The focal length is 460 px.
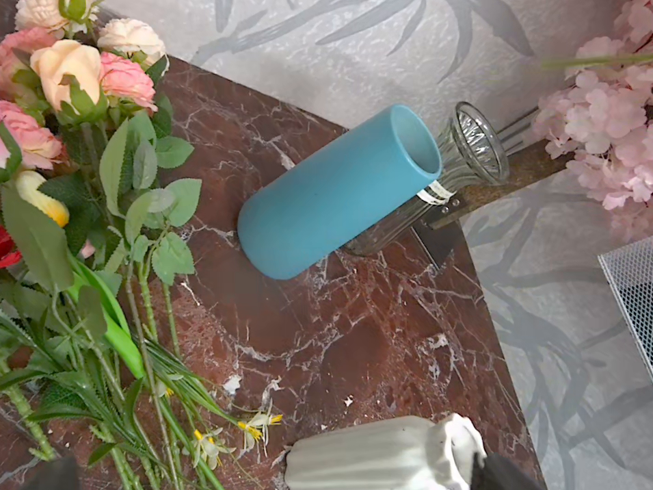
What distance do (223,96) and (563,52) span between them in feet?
1.825

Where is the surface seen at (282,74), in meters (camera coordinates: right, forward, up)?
(-0.066, 0.648, 0.230)

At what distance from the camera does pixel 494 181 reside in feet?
1.662

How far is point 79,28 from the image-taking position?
1.309ft

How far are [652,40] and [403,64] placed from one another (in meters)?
0.300

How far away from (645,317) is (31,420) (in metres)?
0.725

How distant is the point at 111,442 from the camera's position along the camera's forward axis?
0.321 meters

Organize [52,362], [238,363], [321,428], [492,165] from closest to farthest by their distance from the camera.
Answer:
[52,362]
[238,363]
[321,428]
[492,165]

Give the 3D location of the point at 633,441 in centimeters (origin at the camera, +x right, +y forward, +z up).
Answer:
(46.3, 77.6, -27.8)

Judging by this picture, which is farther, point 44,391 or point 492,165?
point 492,165

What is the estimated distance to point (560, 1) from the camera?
66.9 cm

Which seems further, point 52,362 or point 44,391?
point 44,391

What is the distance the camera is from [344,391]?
0.546m

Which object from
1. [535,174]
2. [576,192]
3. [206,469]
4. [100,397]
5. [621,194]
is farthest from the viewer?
[576,192]

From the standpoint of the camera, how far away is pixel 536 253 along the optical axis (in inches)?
35.62

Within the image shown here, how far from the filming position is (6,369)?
290 mm

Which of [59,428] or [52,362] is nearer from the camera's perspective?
[52,362]

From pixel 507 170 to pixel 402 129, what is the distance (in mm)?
176

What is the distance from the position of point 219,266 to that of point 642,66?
1.790 feet

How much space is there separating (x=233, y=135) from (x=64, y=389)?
14.04 inches

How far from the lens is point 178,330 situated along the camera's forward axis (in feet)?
1.384

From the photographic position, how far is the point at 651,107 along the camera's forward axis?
0.571 meters

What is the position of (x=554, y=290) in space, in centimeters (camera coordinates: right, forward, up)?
(40.0, 87.7, -7.3)
